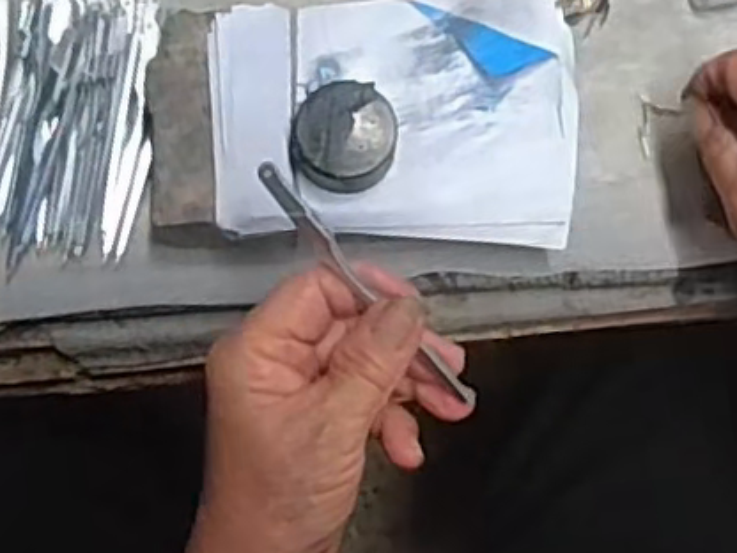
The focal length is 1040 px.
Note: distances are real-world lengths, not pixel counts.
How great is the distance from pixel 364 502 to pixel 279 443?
25.00 inches

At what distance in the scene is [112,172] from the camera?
436 mm

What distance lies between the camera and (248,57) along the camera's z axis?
0.412 metres

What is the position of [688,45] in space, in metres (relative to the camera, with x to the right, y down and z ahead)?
(0.141, -0.102, 0.461)

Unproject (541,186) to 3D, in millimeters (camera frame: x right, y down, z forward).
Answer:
(67, -35, 406)

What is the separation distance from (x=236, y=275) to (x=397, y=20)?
122 millimetres

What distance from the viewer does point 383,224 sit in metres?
0.401

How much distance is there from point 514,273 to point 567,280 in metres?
0.022

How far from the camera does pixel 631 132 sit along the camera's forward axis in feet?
1.476

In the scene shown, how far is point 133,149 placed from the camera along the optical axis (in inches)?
17.29

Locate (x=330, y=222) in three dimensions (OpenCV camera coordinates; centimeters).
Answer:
(-1.4, -2.0, 39.5)

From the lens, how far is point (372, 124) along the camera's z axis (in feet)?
1.267

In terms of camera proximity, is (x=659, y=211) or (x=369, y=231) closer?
(x=369, y=231)

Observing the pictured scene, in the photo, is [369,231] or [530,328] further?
[530,328]

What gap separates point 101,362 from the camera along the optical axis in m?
0.444

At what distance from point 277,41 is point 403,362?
0.150 metres

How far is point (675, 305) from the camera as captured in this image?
44.2 centimetres

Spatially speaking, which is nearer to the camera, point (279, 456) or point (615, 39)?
point (279, 456)

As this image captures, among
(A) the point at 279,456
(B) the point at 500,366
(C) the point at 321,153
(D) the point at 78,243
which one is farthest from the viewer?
(B) the point at 500,366

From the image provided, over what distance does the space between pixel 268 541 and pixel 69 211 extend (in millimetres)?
183

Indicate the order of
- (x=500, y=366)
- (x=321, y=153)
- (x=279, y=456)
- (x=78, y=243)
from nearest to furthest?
1. (x=279, y=456)
2. (x=321, y=153)
3. (x=78, y=243)
4. (x=500, y=366)

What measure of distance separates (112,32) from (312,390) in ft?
0.663

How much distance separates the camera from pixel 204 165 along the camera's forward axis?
0.404 meters
